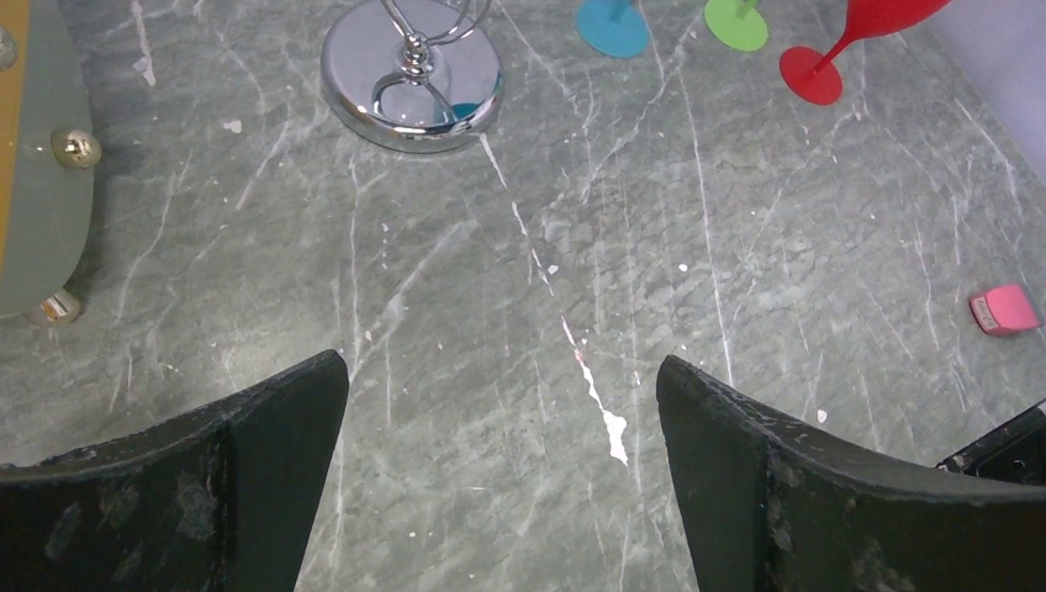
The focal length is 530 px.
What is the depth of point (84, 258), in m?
0.336
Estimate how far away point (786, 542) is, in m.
0.076
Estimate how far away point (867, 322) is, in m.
0.462
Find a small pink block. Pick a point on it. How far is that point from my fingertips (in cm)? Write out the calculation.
Where the fingertips would meet: at (499, 362), depth ≈ 14.9 cm
Small pink block: at (1003, 310), depth ≈ 48.0 cm
Forward = object depth - fingertip depth = 48.0 - 14.9 = 33.1 cm
Right of the fingertips ≈ 44.5 cm
Down from the fingertips ≈ -0.8 cm
Distance = √(forward² + right² + down²) = √(33.1² + 44.5² + (-0.8)²) = 55.5 cm
